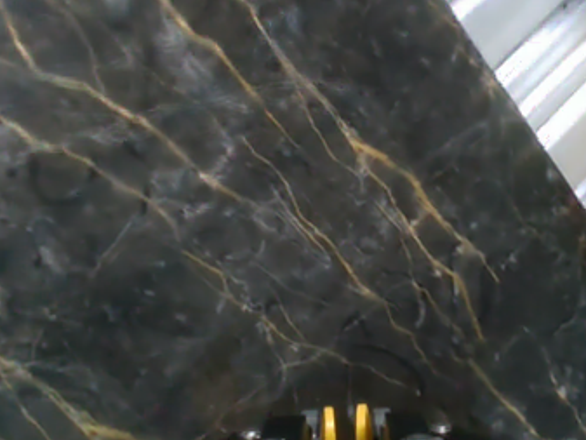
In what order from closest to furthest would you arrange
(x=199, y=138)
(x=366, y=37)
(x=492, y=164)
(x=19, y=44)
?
(x=19, y=44)
(x=199, y=138)
(x=366, y=37)
(x=492, y=164)

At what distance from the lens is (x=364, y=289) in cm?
32.6

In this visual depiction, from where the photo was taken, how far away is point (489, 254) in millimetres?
352

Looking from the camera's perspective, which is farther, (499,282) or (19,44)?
(499,282)

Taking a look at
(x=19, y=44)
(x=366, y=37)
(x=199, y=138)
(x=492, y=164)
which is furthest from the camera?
(x=492, y=164)

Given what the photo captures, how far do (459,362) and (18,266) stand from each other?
0.192 meters

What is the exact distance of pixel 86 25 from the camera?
0.881ft

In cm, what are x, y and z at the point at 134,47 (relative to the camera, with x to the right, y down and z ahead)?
(-5.4, -5.9, 27.6)

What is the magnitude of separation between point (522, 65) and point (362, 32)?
0.281 feet

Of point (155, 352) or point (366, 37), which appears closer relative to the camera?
point (155, 352)

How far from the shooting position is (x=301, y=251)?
31.1cm

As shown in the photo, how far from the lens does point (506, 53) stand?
0.345 meters

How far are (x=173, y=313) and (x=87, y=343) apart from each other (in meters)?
0.031

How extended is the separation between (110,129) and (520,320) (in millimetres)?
208

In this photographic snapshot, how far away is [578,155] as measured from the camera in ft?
1.215

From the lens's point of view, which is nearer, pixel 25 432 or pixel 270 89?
pixel 25 432

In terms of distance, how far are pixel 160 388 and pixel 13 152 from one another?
9.9 cm

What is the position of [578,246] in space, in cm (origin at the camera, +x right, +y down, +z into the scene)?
(14.0, 1.3, 37.6)

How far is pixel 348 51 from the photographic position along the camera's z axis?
1.016 feet

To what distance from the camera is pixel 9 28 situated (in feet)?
0.851

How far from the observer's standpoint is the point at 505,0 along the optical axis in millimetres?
341

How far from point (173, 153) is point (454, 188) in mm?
126

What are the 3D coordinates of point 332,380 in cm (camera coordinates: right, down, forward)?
(1.7, 6.6, 32.5)
